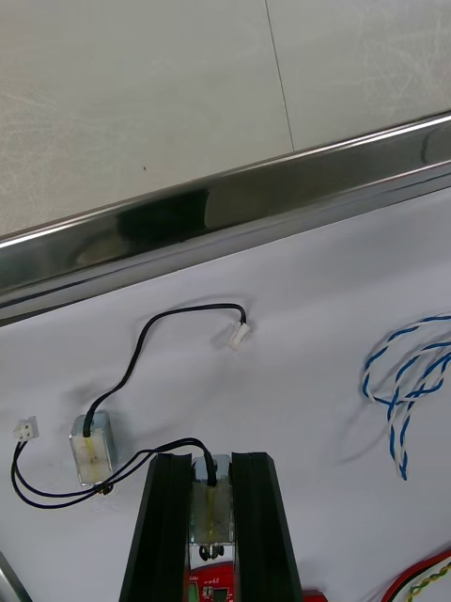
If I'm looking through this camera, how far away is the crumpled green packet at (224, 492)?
I don't see any crumpled green packet in this image.
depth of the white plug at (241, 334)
12.3 cm.
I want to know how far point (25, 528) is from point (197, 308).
10.3 cm.
